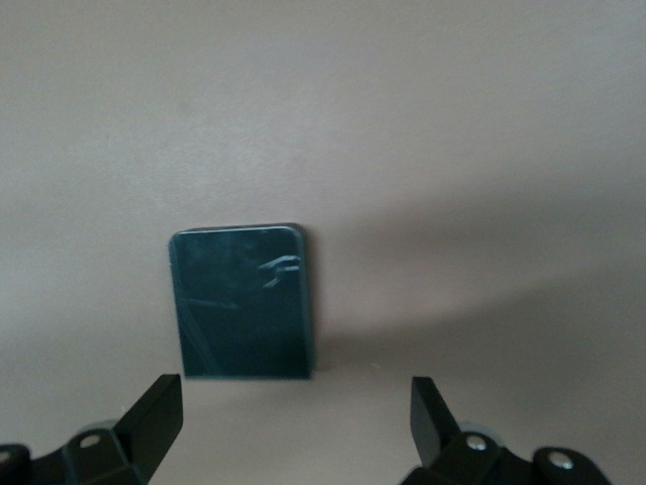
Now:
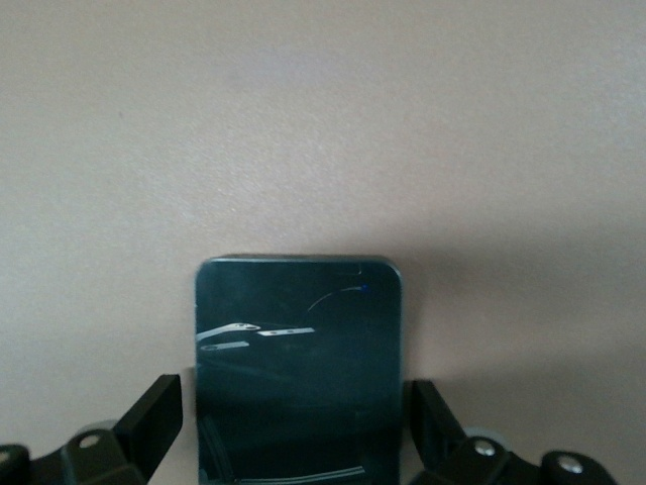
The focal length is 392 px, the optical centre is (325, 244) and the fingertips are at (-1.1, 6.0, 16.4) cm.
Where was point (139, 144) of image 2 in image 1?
[124, 157]
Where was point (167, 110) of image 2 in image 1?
[140, 131]
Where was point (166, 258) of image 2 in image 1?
[149, 234]
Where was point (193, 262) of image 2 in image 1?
[167, 236]
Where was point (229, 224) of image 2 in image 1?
[190, 208]
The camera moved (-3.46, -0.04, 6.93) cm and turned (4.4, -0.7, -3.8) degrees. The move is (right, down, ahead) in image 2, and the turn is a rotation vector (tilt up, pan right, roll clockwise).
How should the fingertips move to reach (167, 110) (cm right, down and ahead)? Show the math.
In image 1: (140, 131)
Lens distortion: small
Corrected for the turn = (140, 131) rotated by (-4.4, 0.7, 3.8) degrees = (156, 152)
Disparity in y = 152 − 110 = 42 px
Pixels from centre = 152 − 244 = -92 px
Depth = (focal length × move down − pixels from centre × move ahead) / disparity = (392 × (-0.04) − (-92) × 6.93) / 42 = (-15.68 − (-637.56)) / 42 = 621.88 / 42 = 14.8 cm
Right of the camera = (x − centre x) × depth / focal length = (167 − 325) × 14.8 / 392 = -6.0 cm
Down from the camera = (y − centre y) × depth / focal length = (110 − 244) × 14.8 / 392 = -5.1 cm
From the fingertips = (right, down, depth) − fingertips = (-6.0, -5.1, 14.8) − (-1.1, 6.0, 16.4) = (-4.9, -11.1, -1.6) cm
Is that point where the fingertips would close? no
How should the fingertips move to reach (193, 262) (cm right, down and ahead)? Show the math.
In image 1: (167, 236)
Lens distortion: small
Corrected for the turn = (167, 236) rotated by (-4.4, 0.7, 3.8) degrees = (172, 256)
Disparity in x = 172 − 193 = -21 px
Pixels from centre = 172 − 325 = -153 px
Depth = (focal length × move right − pixels from centre × move ahead) / disparity = (392 × (-3.46) − (-153) × 6.93) / (-21) = (-1356.32 − (-1060.29)) / (-21) = -296.03 / (-21) = 14.1 cm
Right of the camera = (x − centre x) × depth / focal length = (193 − 325) × 14.1 / 392 = -4.7 cm
Down from the camera = (y − centre y) × depth / focal length = (262 − 244) × 14.1 / 392 = 0.6 cm
From the fingertips = (right, down, depth) − fingertips = (-4.7, 0.6, 14.1) − (-1.1, 6.0, 16.4) = (-3.6, -5.4, -2.3) cm
Is that point where the fingertips would close? no
